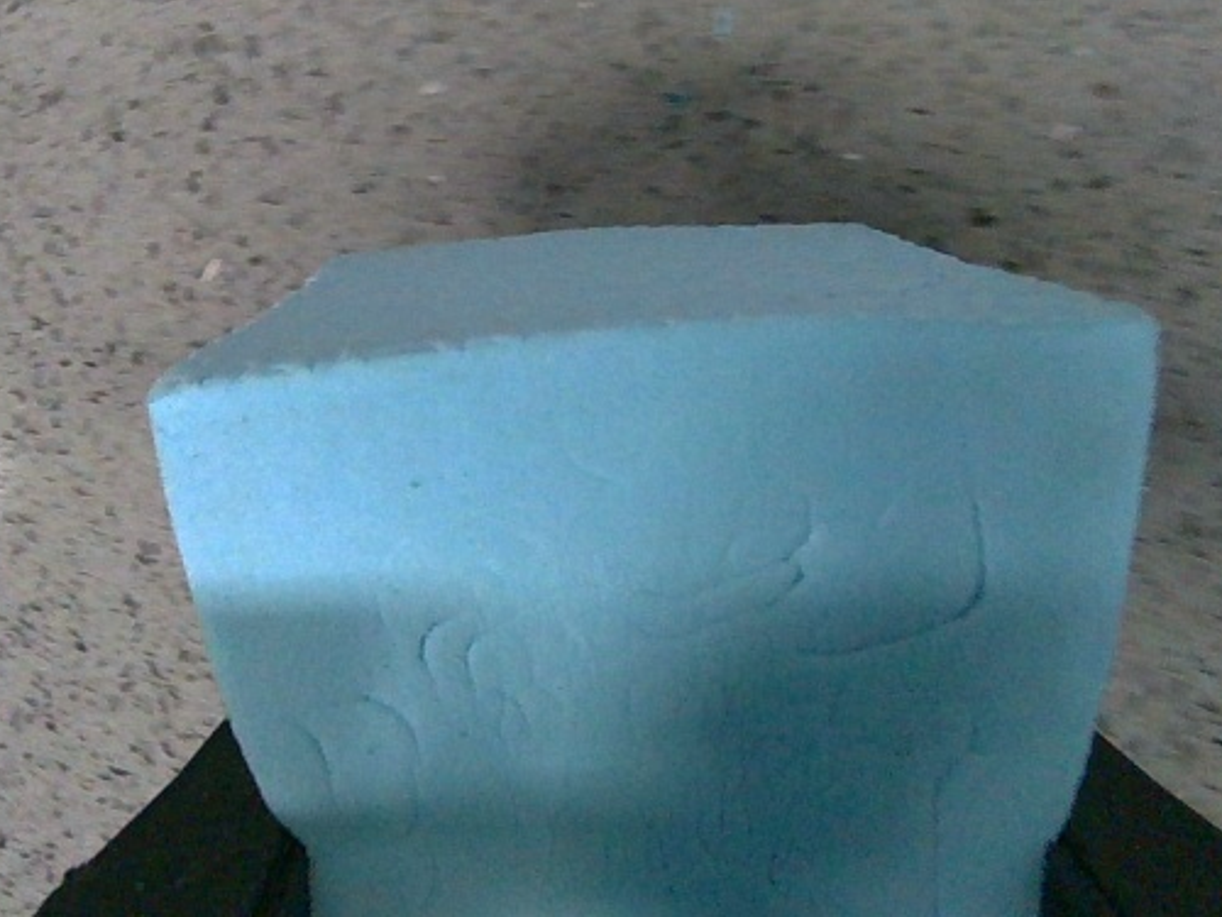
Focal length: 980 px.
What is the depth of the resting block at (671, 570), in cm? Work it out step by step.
Real span ≈ 5.7 cm
Endpoints: (186, 570), (1125, 570)
Span in pixels = 1125 - 186 = 939 px
Depth = focal length × real span / span in pixels = 980 × 5.7 / 939 = 5.9 cm
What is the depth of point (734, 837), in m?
0.06
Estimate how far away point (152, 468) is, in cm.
16.3
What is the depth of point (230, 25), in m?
0.15
